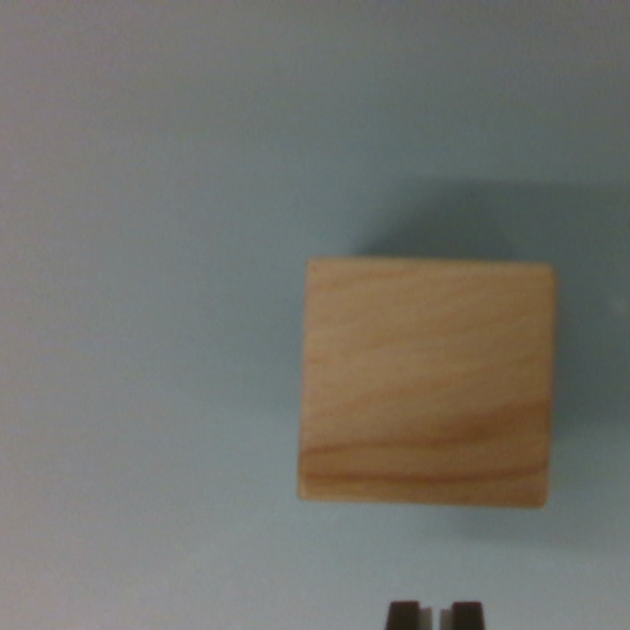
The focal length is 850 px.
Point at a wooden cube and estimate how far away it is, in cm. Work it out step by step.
Pixel: (427, 353)
Opposite edges: (303, 377), (551, 386)
Span in the image = √((551 - 303)² + (386 - 377)²) = 248 px
Physical span ≈ 4.3 cm
Distance from the camera = focal length × physical span / span in the image = 850 × 4.3 / 248 = 14.7 cm
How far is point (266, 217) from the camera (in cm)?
19.0
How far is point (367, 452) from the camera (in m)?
0.149
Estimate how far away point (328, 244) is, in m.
0.190
